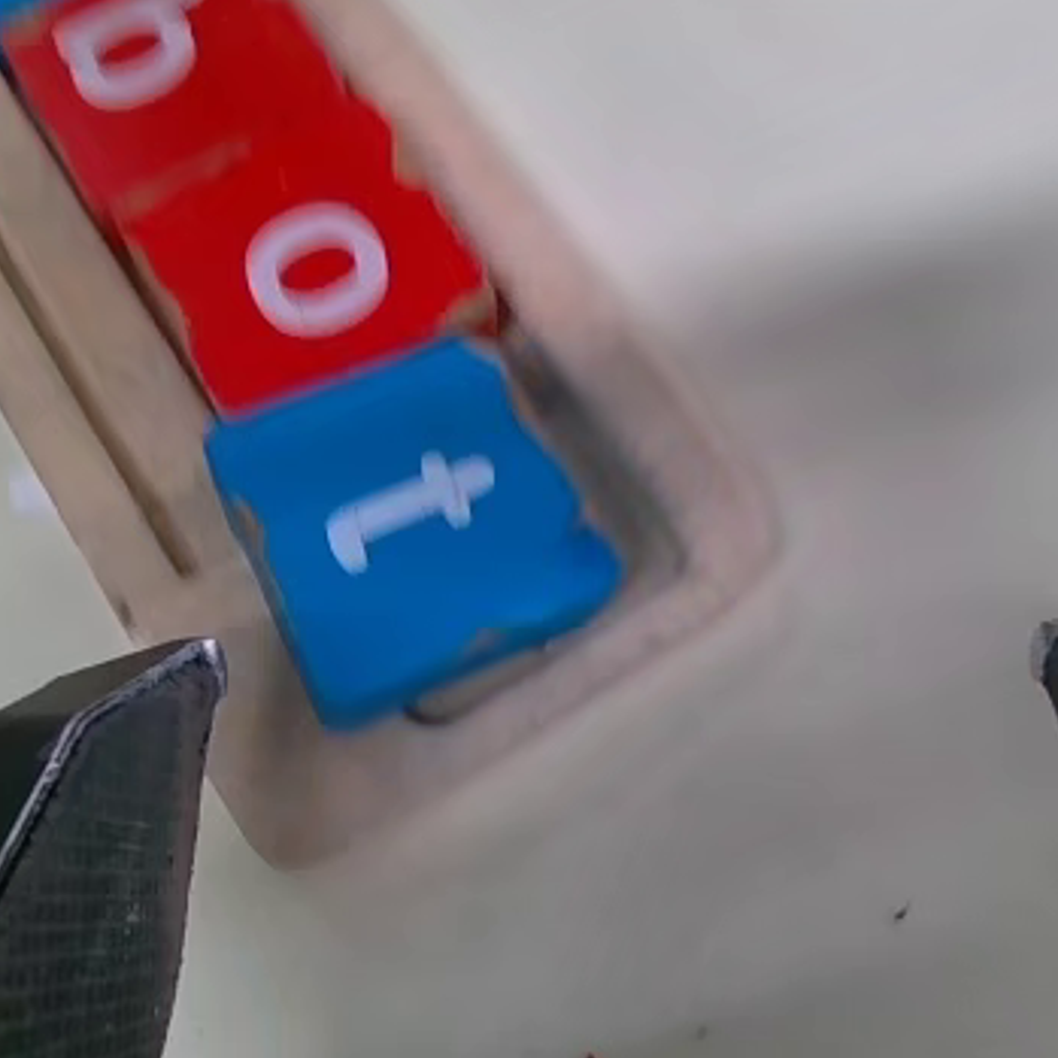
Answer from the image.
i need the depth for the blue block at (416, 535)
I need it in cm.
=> 11.1 centimeters.
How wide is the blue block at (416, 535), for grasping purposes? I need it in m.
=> 0.029 meters.
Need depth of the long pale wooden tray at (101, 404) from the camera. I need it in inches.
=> 5.1 inches.
